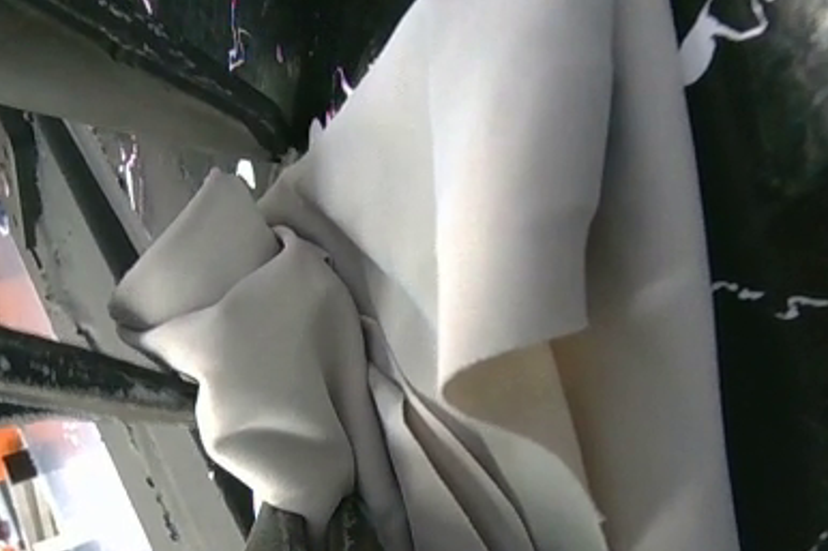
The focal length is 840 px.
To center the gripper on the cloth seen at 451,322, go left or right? right
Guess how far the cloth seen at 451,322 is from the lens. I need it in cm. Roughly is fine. 7 centimeters
